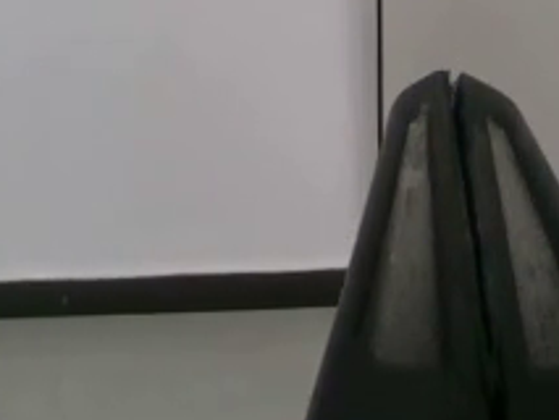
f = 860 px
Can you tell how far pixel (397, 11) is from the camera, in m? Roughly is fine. 0.43m
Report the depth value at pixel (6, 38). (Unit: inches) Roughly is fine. 30in
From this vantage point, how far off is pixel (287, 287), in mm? 986mm
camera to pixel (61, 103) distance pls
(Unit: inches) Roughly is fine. 32in
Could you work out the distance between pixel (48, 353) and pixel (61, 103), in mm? 325mm
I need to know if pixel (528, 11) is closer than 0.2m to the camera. nope
